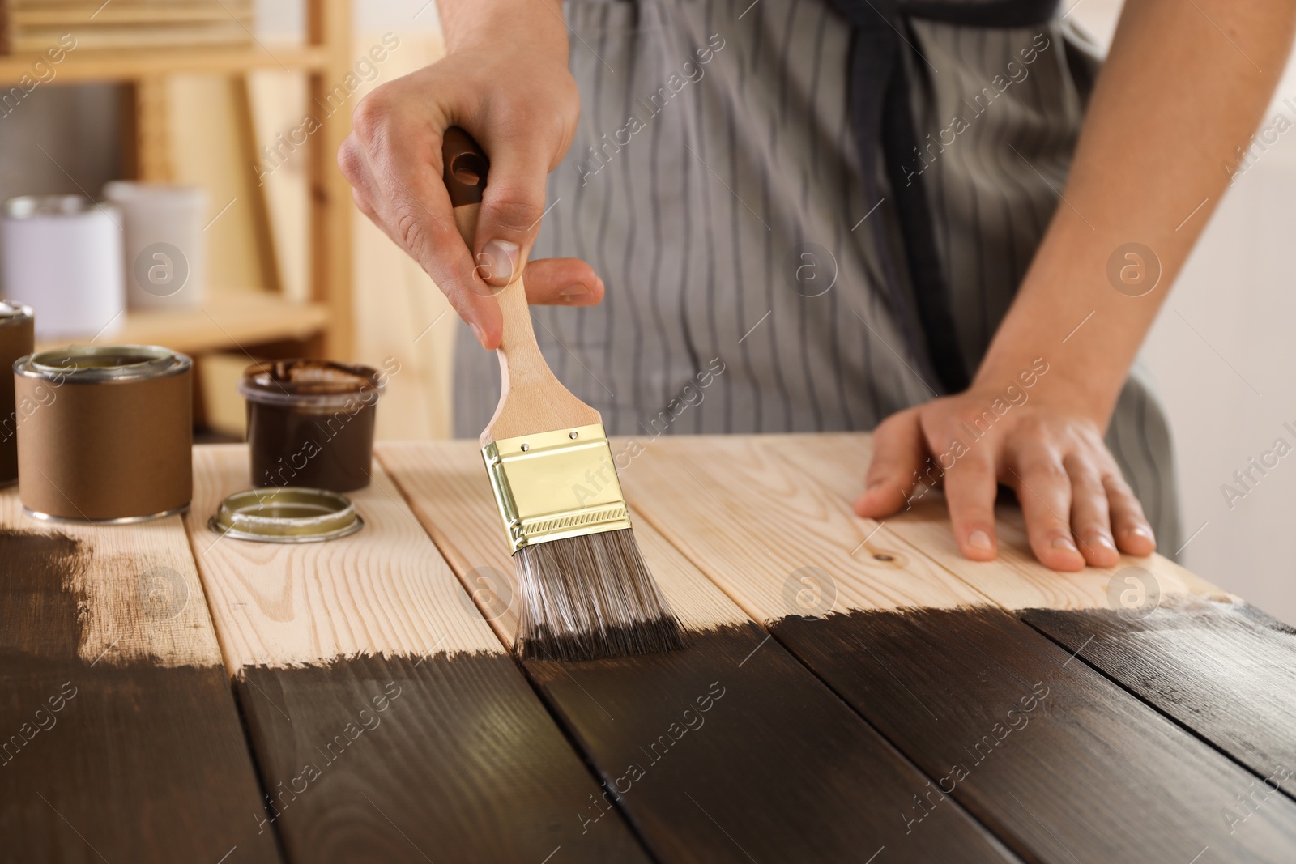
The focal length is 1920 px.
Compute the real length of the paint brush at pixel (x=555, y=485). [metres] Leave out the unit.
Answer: 0.212
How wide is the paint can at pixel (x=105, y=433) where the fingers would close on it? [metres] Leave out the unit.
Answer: 0.084
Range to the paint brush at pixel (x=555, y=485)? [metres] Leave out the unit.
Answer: 0.744
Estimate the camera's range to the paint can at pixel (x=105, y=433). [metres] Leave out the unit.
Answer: 0.796
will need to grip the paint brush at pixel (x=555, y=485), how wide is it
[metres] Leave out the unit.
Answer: 0.047
